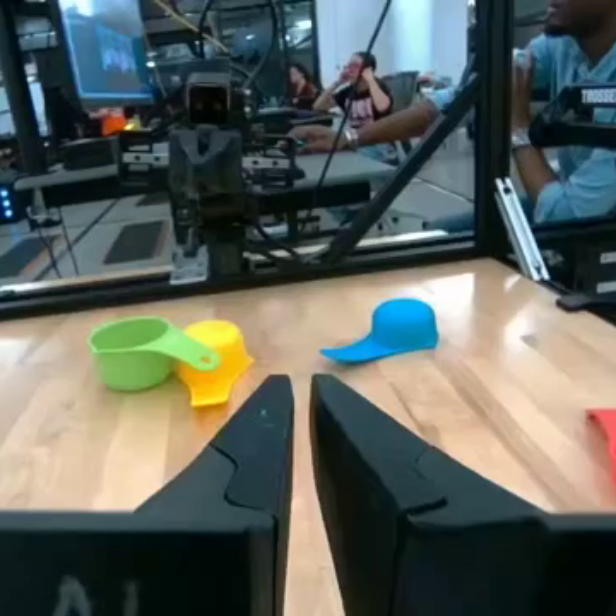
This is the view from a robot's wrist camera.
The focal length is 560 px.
Prompt: Sorting the image centre and the green cup near (137, 365) by x descending, which comes first, the centre or the object?
a: the centre
b: the object
Response: a

Prompt: In a 1x2 grid whose cells are indexed by increasing x, which cell contains the green cup near (137, 365), column 0 or column 1?
a: column 0
b: column 1
Response: a

